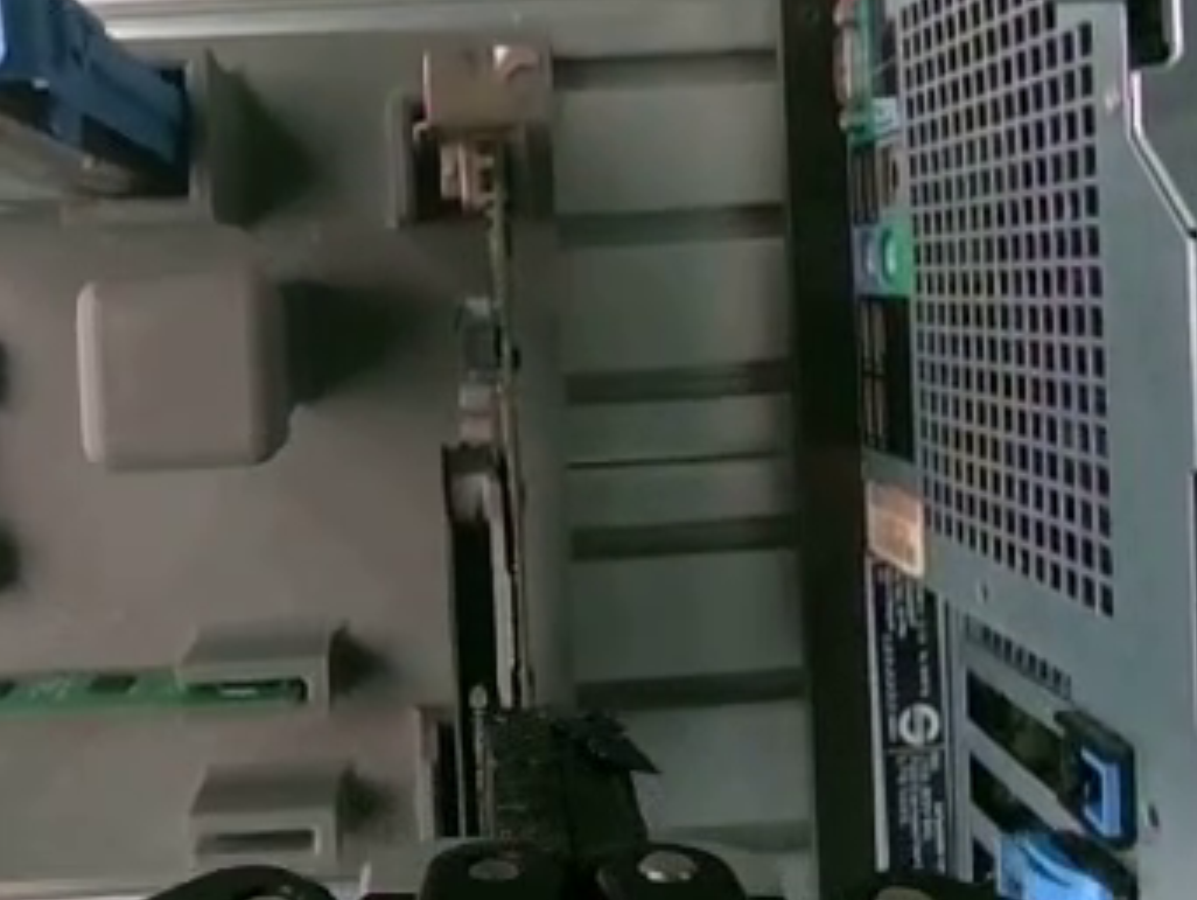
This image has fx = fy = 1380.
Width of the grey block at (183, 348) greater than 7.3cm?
no
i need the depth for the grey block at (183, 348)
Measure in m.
0.20m
